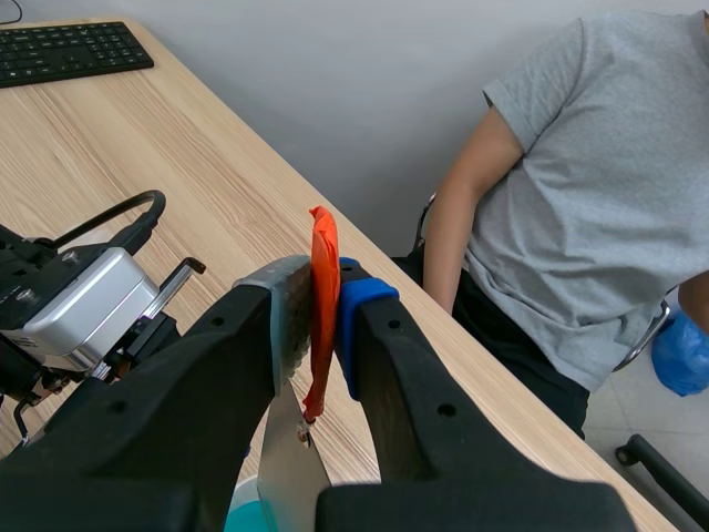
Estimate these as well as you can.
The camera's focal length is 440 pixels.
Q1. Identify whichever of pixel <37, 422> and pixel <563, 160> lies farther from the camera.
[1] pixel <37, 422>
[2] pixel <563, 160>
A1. [2] pixel <563, 160>

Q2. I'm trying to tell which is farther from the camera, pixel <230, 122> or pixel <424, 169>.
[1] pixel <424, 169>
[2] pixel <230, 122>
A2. [1] pixel <424, 169>

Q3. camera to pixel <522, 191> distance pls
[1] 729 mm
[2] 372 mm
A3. [1] 729 mm

